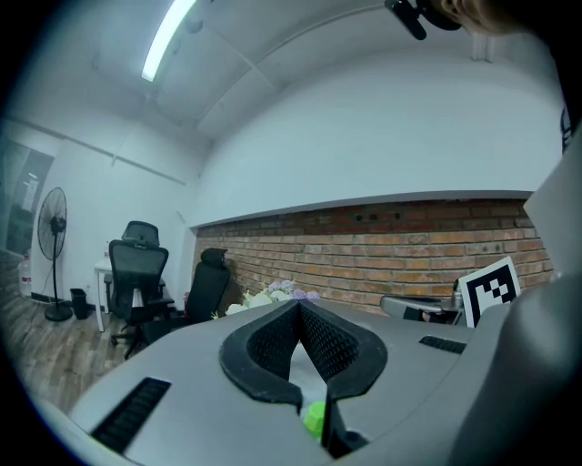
Question: How far away does pixel (306, 268) sit from the point where this was shot, in centimetres?
Answer: Looks like 80.5 centimeters.

Question: What is the distance between the camera and pixel (265, 138), in centimetres?
Answer: Close to 112.6 centimeters.

Question: Please give distance of pixel (343, 224) from pixel (346, 129). I need it in centimetres.
Answer: Roughly 56.4 centimeters in a straight line.

Question: Give me the range from the camera to pixel (336, 120). I need it in centimetres.
Answer: That's 72.8 centimeters.

Question: distance camera pixel (194, 268)
I need it in centimetres.
Answer: It's roughly 182.2 centimeters from the lens.

Question: Tell me the distance between the camera and pixel (343, 224). I need it in centimetres.
Answer: The depth is 73.9 centimeters.

Question: For this image, determine the depth of pixel (346, 129). I need it in centimetres.
Answer: It's about 67.5 centimeters away.

Question: Are the camera and pixel (207, 212) separated by more than 100 centimeters? Reply YES or NO.
Answer: YES.

